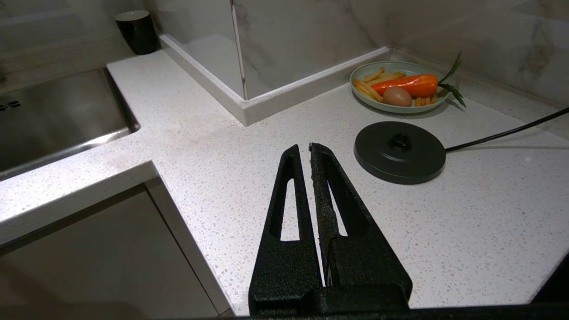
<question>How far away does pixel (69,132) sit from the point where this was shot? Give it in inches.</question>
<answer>25.2 inches</answer>
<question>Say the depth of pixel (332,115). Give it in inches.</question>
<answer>21.8 inches</answer>
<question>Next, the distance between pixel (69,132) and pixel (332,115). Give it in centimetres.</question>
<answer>58.3 centimetres</answer>
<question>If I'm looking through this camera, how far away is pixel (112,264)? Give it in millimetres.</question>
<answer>564 millimetres</answer>
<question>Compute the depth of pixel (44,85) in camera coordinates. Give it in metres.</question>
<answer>0.715 metres</answer>
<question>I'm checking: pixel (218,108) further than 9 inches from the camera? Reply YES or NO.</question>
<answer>YES</answer>
